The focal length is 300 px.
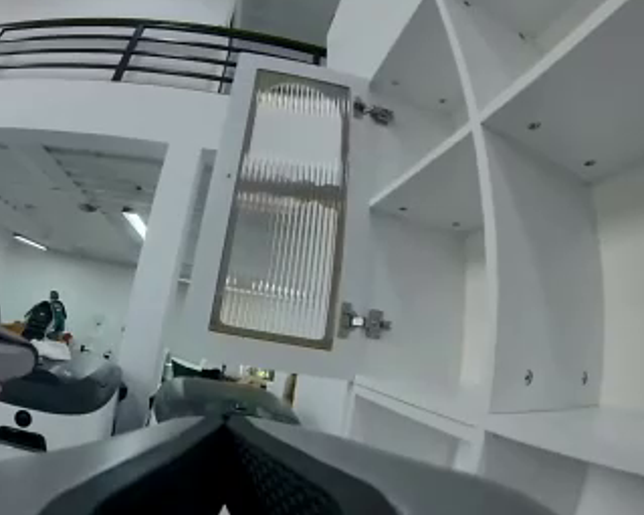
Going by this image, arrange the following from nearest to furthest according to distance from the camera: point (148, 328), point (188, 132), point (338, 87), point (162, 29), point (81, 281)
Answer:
point (338, 87) → point (148, 328) → point (188, 132) → point (162, 29) → point (81, 281)

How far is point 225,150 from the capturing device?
1.730ft

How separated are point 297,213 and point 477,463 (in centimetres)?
43.7

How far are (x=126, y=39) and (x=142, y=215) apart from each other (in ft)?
5.653

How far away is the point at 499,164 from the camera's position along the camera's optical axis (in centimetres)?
33.2

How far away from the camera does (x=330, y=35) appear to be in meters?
2.108

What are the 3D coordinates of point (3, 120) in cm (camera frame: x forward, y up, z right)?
(123.8, 100.6, -205.3)

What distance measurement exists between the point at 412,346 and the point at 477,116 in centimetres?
38.5

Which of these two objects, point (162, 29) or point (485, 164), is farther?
point (162, 29)

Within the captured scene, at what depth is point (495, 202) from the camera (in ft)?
1.030

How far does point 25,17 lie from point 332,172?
3570 mm

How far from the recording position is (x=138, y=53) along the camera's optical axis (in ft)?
5.905

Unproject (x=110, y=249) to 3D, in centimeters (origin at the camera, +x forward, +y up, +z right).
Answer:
(380.7, 15.1, -311.1)

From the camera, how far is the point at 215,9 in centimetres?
220.6

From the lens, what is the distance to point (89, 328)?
3.465 meters

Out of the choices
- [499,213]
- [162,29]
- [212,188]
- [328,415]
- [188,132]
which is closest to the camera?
[499,213]

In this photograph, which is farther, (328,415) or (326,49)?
(326,49)

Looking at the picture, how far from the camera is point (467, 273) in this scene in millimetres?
636

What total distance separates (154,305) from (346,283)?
1.218 meters

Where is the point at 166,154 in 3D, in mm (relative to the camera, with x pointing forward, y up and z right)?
(1559, 615, -864)

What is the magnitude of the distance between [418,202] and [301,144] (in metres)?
0.239

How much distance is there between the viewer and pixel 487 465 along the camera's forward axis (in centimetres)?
25.1

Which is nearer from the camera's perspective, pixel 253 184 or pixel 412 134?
pixel 253 184
